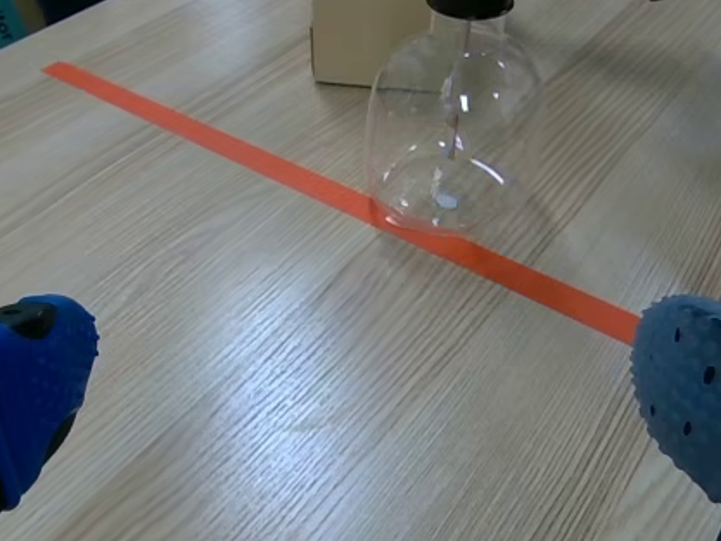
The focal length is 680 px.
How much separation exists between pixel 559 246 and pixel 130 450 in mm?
239

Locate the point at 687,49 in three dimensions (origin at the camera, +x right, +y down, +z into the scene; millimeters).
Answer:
(239, -163, 522)

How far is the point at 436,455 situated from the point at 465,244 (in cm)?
12.8

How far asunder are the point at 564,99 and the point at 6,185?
1.203 feet

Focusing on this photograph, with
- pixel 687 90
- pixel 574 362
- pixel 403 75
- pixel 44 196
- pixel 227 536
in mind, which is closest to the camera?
pixel 227 536

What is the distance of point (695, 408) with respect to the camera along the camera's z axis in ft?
0.32

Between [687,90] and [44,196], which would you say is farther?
[687,90]

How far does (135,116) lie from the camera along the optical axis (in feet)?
1.50

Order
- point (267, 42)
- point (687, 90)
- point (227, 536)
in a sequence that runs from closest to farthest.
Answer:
point (227, 536), point (687, 90), point (267, 42)

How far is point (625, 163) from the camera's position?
422 mm

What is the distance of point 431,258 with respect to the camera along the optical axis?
0.36 m

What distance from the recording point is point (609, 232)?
0.38 metres

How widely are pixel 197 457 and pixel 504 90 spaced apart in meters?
0.22

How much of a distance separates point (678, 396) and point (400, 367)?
21.4 centimetres

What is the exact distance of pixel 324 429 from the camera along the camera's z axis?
0.943 feet

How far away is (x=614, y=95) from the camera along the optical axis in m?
0.48

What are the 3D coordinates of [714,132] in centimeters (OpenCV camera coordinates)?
(22.3, -8.7, 44.7)

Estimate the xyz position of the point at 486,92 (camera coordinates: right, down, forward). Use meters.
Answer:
(0.059, -0.085, 0.332)

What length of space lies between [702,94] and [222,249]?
34.3cm

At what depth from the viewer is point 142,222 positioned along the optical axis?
1.251ft

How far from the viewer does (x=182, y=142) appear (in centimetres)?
43.7

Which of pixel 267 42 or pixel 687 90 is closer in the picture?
pixel 687 90

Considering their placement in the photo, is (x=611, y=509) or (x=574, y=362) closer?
(x=611, y=509)
